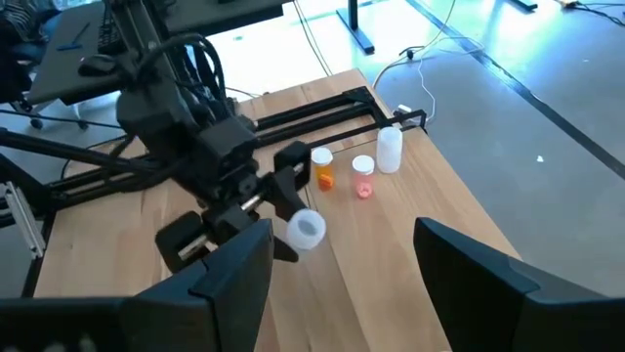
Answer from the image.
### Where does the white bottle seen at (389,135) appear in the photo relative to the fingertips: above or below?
Above.

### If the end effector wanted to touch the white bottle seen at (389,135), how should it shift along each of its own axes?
Right 0.079 m, down 0.039 m and forward 0.306 m.

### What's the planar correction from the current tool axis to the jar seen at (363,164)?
Right 0.043 m and down 0.066 m.

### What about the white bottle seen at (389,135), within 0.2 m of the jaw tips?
Nope.

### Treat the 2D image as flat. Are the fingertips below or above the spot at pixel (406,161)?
Below.

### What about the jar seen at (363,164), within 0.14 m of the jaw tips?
Nope.

